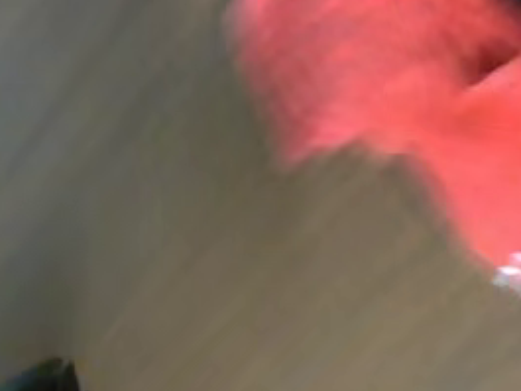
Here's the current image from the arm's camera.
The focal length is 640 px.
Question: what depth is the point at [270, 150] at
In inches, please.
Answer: roughly 14.1in

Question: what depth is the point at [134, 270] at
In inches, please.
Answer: roughly 16.2in

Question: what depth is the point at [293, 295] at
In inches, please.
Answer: roughly 13.9in

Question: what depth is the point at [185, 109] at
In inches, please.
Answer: roughly 15.3in

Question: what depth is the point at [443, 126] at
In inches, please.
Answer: roughly 10.5in

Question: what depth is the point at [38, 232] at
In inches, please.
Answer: roughly 17.8in

